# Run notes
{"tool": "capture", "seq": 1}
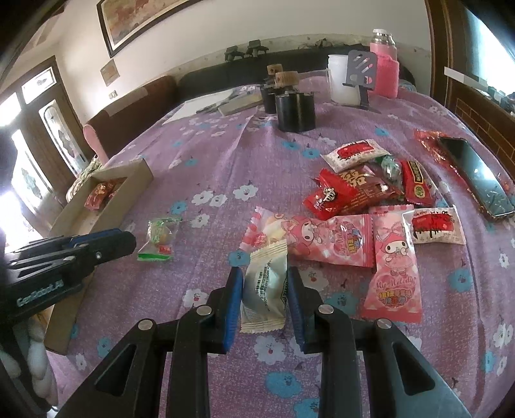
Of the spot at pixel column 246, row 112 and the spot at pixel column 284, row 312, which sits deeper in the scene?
the spot at pixel column 246, row 112
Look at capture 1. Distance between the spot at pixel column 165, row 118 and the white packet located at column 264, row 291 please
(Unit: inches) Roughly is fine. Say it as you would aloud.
twenty-six inches
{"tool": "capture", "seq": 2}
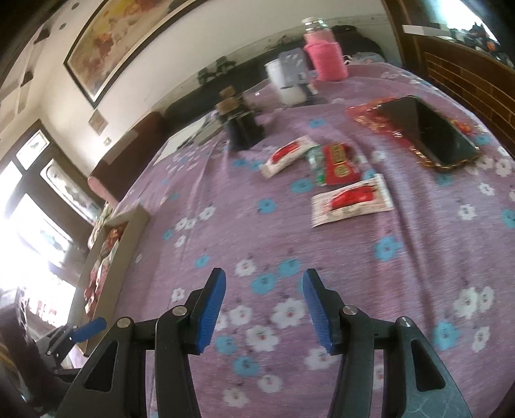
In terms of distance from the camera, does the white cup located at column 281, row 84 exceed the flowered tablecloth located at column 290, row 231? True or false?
true
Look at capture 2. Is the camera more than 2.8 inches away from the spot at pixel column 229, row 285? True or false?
true
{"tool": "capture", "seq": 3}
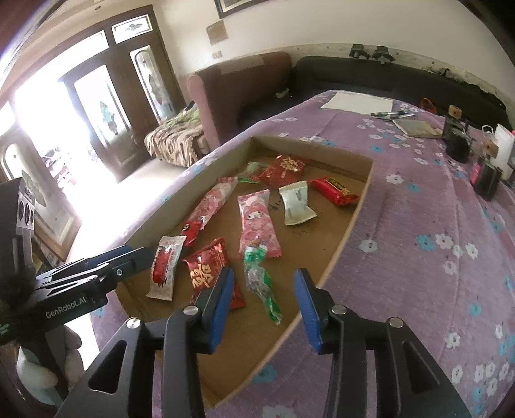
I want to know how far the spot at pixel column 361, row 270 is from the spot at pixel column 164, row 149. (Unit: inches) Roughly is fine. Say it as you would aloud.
ninety inches
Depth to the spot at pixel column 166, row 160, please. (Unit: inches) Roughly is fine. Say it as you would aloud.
eighty inches
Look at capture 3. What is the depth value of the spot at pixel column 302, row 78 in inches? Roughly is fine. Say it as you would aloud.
fifty inches
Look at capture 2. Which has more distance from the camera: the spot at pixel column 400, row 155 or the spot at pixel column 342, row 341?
the spot at pixel column 400, row 155
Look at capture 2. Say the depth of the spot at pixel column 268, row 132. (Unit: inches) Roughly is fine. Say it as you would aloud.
thirteen inches
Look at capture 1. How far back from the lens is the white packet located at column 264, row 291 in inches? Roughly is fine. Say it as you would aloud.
four inches
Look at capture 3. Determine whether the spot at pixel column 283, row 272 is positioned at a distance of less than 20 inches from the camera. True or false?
true
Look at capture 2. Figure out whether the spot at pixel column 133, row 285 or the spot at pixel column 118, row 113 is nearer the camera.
the spot at pixel column 133, row 285
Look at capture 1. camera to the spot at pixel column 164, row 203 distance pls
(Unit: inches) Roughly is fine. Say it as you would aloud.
nine inches
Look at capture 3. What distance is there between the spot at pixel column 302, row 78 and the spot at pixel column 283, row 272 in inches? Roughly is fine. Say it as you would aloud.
sixty-five inches
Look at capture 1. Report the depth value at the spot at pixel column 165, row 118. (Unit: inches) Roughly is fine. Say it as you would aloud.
twenty-one inches
